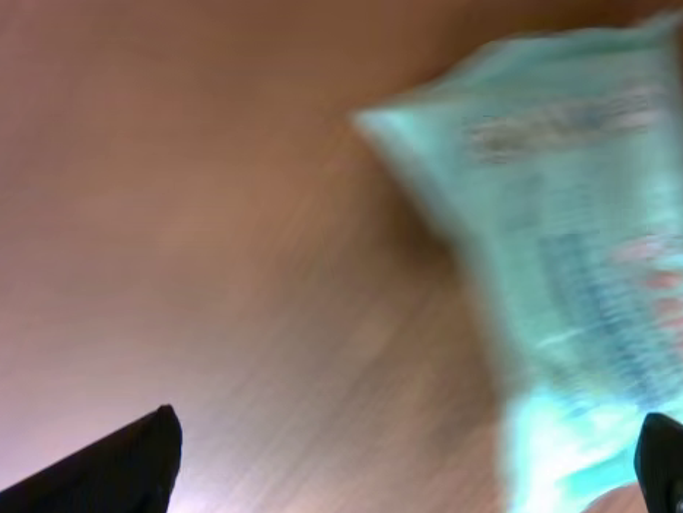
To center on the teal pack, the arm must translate right.
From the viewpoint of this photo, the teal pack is 0.125 m away.
